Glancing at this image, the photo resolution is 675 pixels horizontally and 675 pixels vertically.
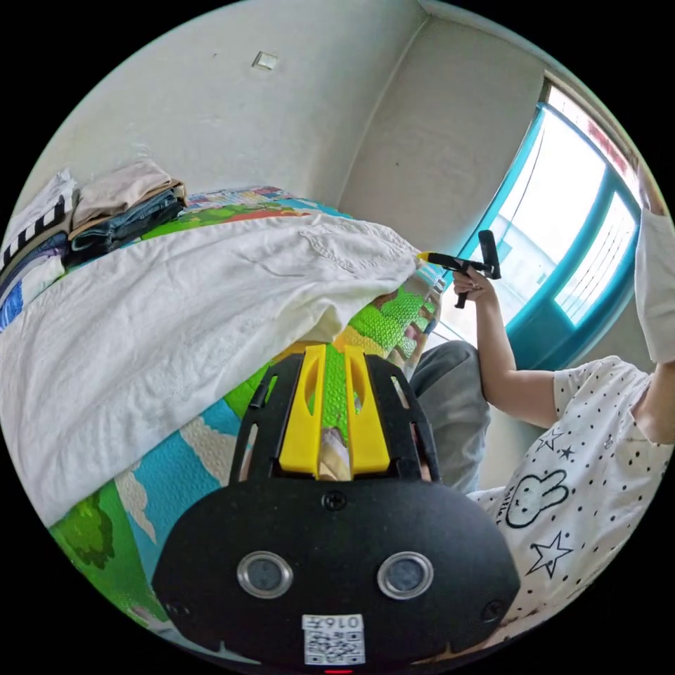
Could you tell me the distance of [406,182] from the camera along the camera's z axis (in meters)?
1.448

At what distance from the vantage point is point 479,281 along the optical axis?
0.419 m

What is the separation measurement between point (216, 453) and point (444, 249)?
84.95 inches

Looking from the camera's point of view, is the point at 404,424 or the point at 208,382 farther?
the point at 208,382

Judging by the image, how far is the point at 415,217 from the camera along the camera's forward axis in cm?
161.8

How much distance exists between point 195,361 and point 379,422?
0.234 m

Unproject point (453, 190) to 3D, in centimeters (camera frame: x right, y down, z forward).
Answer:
(100.8, -139.9, 129.2)

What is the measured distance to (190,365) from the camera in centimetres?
19.8

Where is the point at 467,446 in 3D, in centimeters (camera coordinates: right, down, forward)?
(29.7, 24.1, 37.8)

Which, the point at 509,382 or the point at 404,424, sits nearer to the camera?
the point at 404,424

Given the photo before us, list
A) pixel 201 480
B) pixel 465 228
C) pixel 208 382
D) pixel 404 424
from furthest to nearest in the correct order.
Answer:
pixel 465 228 → pixel 208 382 → pixel 201 480 → pixel 404 424

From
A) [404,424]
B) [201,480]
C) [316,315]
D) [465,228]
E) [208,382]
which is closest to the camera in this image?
[404,424]

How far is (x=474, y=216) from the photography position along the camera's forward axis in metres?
1.345

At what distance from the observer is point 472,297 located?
45.4cm

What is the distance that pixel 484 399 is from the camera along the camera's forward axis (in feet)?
1.310

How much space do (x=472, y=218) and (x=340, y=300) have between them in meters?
1.902

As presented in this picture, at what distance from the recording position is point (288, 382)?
3.63 inches

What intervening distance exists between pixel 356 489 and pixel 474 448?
50.9 cm

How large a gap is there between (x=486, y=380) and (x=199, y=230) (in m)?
0.824

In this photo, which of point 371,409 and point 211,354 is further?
point 211,354

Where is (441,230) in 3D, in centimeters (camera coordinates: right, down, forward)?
(95.8, -109.6, 157.1)

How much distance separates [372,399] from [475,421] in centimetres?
45.3

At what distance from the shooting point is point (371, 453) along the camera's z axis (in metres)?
0.064
